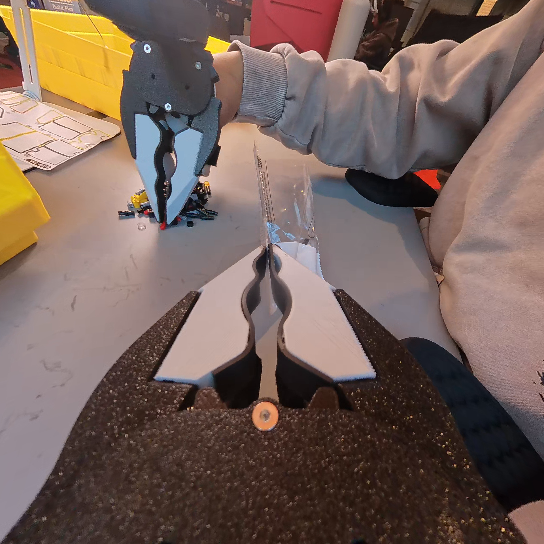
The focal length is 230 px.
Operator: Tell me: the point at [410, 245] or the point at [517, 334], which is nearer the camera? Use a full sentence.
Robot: Depth-wise, of the point at [410, 245] and the point at [517, 334], the nearer is the point at [517, 334].
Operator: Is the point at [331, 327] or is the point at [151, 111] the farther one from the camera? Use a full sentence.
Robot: Of the point at [331, 327] and the point at [151, 111], the more distant from the viewpoint is the point at [151, 111].
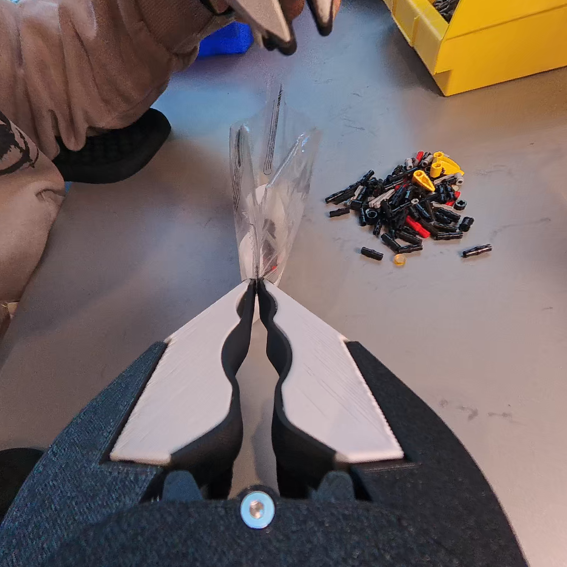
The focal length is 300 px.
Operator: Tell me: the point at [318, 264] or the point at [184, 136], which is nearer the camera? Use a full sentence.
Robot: Depth-wise, of the point at [318, 264] and the point at [184, 136], the nearer is the point at [318, 264].
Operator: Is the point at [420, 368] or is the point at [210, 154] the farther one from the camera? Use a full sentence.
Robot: Of the point at [420, 368] and the point at [210, 154], the more distant from the viewpoint is the point at [210, 154].
